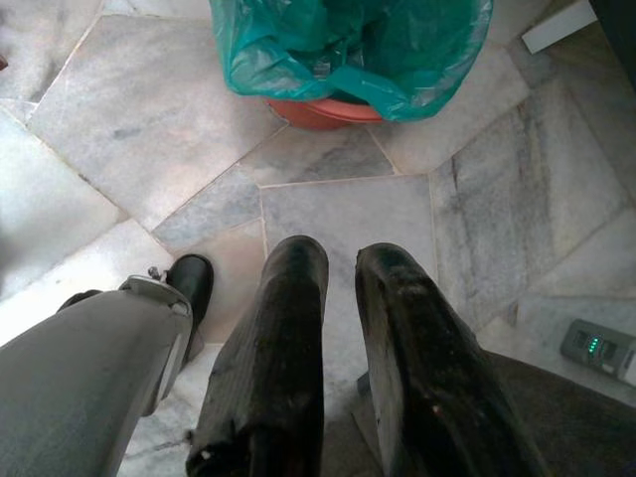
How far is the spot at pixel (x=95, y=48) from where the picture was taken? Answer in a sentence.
Along the camera's viewing axis, the spot at pixel (x=95, y=48) is 58.6 centimeters out.
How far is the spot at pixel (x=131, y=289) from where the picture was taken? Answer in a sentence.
Along the camera's viewing axis, the spot at pixel (x=131, y=289) is 34.4 centimeters out.
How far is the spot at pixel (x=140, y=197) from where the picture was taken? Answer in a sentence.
Along the camera's viewing axis, the spot at pixel (x=140, y=197) is 60.6 centimeters out.
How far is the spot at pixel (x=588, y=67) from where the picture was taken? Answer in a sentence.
Along the camera's viewing axis, the spot at pixel (x=588, y=67) is 71.4 centimeters out.
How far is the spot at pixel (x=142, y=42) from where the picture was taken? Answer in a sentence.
Along the camera's viewing axis, the spot at pixel (x=142, y=42) is 59.5 centimeters out.
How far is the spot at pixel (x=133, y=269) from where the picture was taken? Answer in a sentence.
Along the camera's viewing axis, the spot at pixel (x=133, y=269) is 61.1 centimeters out.
